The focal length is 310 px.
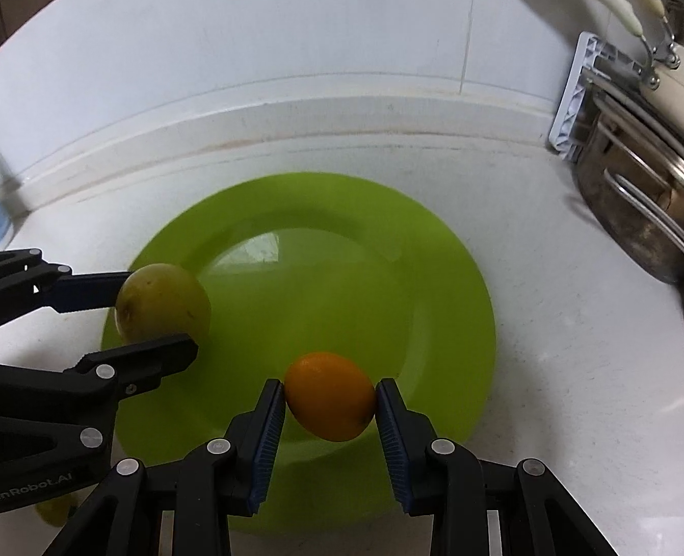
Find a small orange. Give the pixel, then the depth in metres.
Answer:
(329, 396), 0.105 metres

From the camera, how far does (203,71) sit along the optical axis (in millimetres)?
233

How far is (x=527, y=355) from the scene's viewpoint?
15.6cm

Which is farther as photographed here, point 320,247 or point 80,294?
point 320,247

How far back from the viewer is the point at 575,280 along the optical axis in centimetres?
18.7

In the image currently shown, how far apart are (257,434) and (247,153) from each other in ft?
0.90

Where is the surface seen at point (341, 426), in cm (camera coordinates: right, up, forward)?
(0.0, -5.3, 10.4)

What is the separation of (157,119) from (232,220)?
18.4 centimetres

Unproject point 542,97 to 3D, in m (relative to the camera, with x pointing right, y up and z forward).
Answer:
(0.235, 0.216, 0.268)

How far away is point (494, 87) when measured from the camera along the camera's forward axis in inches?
10.49

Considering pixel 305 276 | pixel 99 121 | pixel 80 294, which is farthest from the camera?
pixel 99 121

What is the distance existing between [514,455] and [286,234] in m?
0.19

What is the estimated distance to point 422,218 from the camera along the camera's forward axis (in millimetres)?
192

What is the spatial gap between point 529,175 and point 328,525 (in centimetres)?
32.6

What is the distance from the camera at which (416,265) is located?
7.03 inches

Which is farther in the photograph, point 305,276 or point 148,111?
point 148,111

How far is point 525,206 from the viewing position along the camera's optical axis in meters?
0.23

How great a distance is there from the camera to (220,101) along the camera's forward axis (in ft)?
0.86
